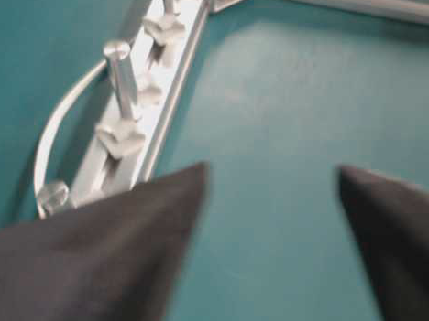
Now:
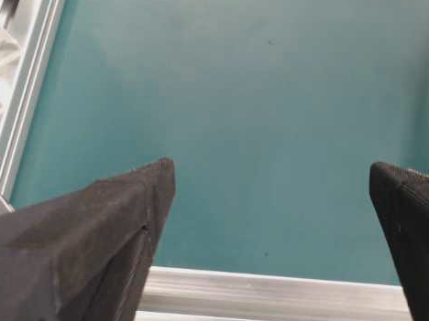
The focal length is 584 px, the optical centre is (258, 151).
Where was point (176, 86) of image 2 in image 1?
[262, 260]
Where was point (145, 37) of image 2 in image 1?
[234, 202]
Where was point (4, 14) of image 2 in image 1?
[103, 175]
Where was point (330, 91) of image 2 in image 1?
hidden
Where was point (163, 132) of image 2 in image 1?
[246, 311]
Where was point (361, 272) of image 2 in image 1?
out of view
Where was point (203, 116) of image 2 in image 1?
[287, 297]
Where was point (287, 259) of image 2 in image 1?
out of view
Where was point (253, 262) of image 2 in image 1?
out of view
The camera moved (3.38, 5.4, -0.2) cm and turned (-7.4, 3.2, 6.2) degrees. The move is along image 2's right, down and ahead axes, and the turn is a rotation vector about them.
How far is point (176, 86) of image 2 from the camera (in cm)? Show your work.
In image 1: (262, 260)
Lens distortion: small
Corrected for the turn = (262, 260) rotated by (7.4, -3.2, -6.2) degrees = (237, 184)
Parallax in y = 184 − 86 = 98 px
Pixels from centre = 184 − 151 = 33 px
Depth = (focal length × move down − pixels from centre × move ahead) ÷ parallax = (584 × 5.4 − 33 × (-0.2)) ÷ 98 = (3153.6 − (-6.6)) ÷ 98 = 3160.2 ÷ 98 = 32.2 cm
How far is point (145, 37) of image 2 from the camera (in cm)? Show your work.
In image 1: (234, 202)
Lens distortion: small
Corrected for the turn = (234, 202) rotated by (7.4, -3.2, -6.2) degrees = (203, 131)
Parallax in y = 131 − 37 = 94 px
Pixels from centre = 131 − 151 = -20 px
Depth = (focal length × move down − pixels from centre × move ahead) ÷ parallax = (584 × 5.4 − (-20) × (-0.2)) ÷ 94 = (3153.6 − 4) ÷ 94 = 3149.6 ÷ 94 = 33.5 cm
